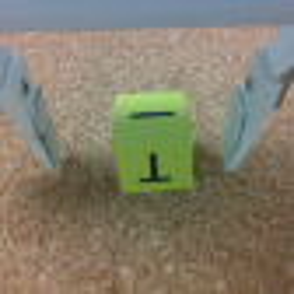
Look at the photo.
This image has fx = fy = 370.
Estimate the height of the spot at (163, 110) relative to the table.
35 millimetres
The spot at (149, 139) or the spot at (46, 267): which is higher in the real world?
the spot at (149, 139)
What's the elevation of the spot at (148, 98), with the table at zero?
35 millimetres
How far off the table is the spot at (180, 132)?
34 millimetres
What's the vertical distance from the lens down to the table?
145 millimetres
